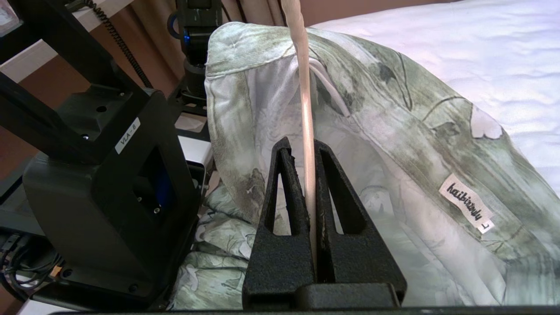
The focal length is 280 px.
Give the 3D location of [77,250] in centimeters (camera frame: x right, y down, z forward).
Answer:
(-23.9, 10.9, 32.8)

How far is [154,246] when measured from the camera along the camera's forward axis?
363 mm

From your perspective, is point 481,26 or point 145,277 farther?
point 481,26

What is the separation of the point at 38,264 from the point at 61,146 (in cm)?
29.8

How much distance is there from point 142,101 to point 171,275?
27.2cm

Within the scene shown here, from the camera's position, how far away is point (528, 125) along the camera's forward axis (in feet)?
1.219

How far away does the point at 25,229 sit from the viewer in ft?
1.283

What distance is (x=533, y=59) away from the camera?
451 millimetres

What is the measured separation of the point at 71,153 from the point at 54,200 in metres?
0.053

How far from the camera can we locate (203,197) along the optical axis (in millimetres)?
512

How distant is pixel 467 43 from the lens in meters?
0.532

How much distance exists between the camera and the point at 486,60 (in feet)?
1.588

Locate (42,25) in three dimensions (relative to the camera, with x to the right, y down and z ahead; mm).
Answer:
(-191, -108, 224)

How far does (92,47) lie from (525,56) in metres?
0.618

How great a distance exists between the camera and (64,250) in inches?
13.07

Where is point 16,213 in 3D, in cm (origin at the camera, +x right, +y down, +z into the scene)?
(-38.8, 8.1, 41.0)

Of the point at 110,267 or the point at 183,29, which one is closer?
the point at 110,267

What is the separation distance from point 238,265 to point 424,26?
0.633 metres

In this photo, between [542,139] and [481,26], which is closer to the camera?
[542,139]

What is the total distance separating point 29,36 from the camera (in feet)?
0.754

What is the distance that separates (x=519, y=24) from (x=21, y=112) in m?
0.744
